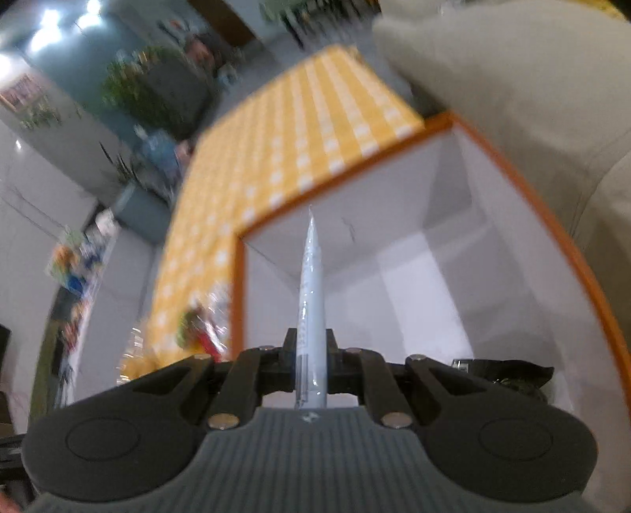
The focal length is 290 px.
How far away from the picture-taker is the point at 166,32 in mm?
3160

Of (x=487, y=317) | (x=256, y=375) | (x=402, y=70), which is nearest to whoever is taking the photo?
(x=256, y=375)

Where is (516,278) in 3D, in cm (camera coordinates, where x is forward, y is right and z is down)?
(20.4, 16.8, 1.0)

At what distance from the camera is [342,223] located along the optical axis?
0.841 ft

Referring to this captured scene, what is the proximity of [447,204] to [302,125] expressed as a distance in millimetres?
396

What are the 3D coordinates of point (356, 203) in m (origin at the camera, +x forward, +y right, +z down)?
(0.239, 0.036, -0.051)

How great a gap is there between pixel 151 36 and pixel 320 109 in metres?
4.39

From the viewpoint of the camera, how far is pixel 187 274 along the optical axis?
0.51 meters

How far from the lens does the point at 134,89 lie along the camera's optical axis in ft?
6.92

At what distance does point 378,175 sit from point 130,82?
3079mm

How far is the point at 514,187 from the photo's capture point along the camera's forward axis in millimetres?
150

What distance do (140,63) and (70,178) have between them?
1785 mm

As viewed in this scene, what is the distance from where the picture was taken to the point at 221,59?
3.92 meters

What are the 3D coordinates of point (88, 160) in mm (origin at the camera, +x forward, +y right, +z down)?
(1703, -1732, -819)

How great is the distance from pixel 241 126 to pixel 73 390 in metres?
1.38

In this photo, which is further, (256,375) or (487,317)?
(487,317)

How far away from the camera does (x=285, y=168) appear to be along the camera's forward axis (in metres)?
0.49

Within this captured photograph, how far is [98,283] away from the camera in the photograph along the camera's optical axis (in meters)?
1.33

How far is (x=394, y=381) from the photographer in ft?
0.24

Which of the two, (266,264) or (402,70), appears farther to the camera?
(402,70)

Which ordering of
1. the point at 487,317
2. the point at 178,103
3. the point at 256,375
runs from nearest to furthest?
the point at 256,375 → the point at 487,317 → the point at 178,103

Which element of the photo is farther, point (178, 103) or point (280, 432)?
point (178, 103)

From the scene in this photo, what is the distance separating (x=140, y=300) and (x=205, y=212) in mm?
1269
